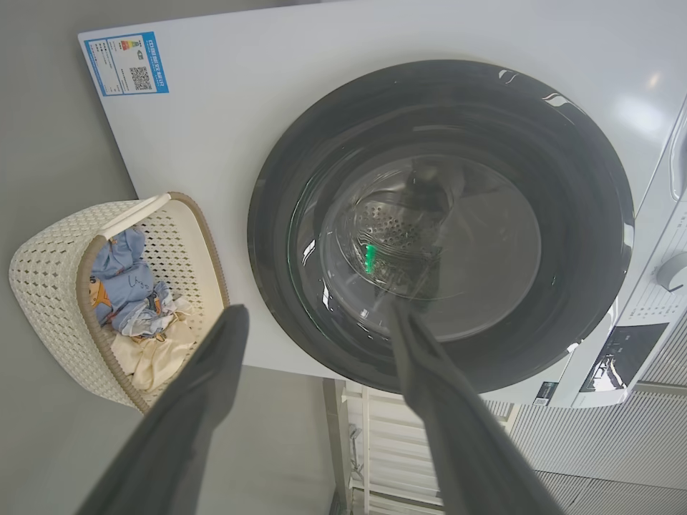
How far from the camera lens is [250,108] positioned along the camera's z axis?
0.415 m

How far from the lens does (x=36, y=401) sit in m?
0.404

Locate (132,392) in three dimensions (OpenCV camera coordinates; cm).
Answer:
(-24.8, 15.8, 40.2)

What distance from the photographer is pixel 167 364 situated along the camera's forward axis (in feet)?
1.640

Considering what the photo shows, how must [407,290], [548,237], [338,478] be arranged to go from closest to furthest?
1. [548,237]
2. [407,290]
3. [338,478]

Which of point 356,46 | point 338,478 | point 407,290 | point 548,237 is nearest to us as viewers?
point 356,46

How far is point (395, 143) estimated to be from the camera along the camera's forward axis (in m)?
0.397

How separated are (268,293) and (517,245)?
35.3 cm

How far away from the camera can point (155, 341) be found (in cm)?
50.4

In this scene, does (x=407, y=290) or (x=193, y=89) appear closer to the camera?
(x=193, y=89)

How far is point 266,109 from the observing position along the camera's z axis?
412 mm

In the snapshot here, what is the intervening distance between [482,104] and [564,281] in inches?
9.75

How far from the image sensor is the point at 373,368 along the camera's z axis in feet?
1.885

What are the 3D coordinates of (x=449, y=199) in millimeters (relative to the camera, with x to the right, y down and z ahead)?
(142, -79, 482)

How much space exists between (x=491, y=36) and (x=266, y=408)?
1.114 m

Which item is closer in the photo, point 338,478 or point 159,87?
point 159,87

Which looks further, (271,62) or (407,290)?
(407,290)

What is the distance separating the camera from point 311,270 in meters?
0.509

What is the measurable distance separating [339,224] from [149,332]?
1.040 feet

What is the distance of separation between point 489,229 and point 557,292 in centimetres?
11.5

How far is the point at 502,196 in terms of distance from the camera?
449 millimetres

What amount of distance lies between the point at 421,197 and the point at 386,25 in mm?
215

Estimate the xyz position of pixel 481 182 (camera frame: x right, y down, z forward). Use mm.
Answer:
(171, -94, 443)
